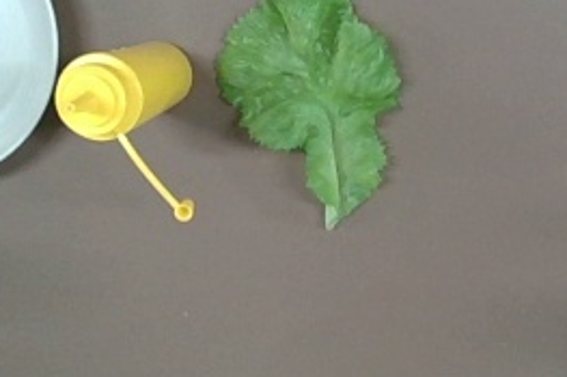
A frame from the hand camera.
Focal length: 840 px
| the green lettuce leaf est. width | 5.5 inches. |
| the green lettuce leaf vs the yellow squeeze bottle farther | The green lettuce leaf. |
